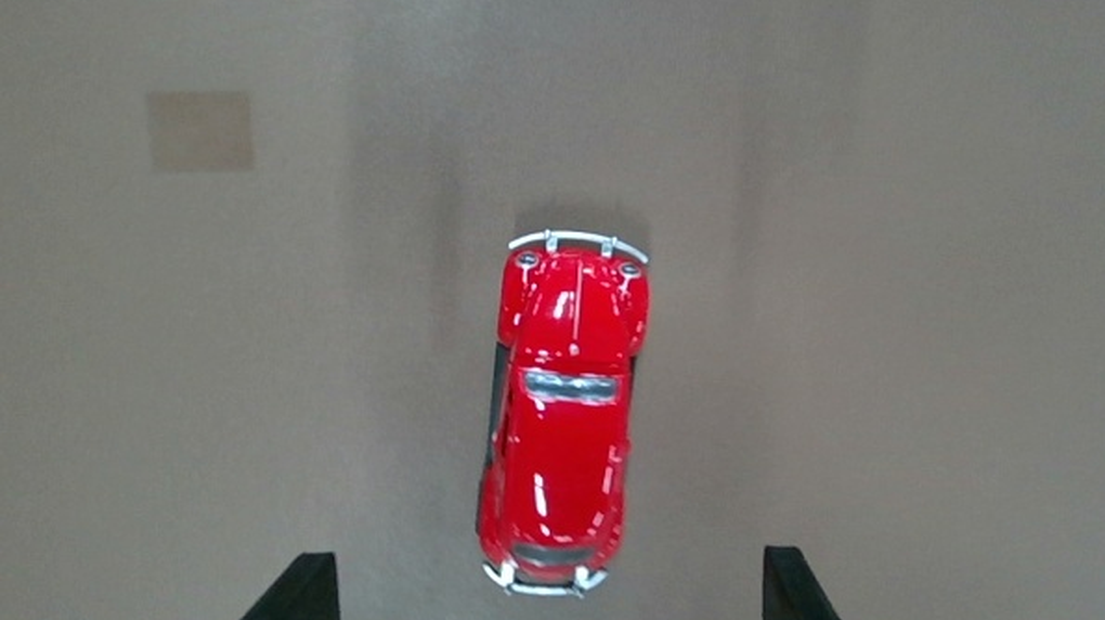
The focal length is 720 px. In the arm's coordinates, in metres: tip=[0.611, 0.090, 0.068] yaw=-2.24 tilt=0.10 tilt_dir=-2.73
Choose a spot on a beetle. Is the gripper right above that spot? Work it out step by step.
Beetle: at (559, 414)
Where the gripper would land: (550, 486)
Error right in the picture ≈ 0.003 m
Error up in the picture ≈ 0.022 m
Picture right, in the arm's axes = (cos(yaw), sin(yaw)) = (cos(-2.24), sin(-2.24)) = (-0.620, -0.784)
Picture up, in the arm's axes = (-sin(yaw), cos(yaw)) = (0.784, -0.620)
Move = error right * picture right + error up * picture up = 0.003 * (-0.620, -0.784) + 0.022 * (0.784, -0.620) = (0.015, -0.016) m
Target = tip + move = (0.611, 0.090) + (0.015, -0.016) = (0.626, 0.074) m
Length of the move = sqrt(0.015^2 + (-0.016)^2) = 0.022 m
Lined up (within 0.02 m)? 0.022 >= 0.02, so no
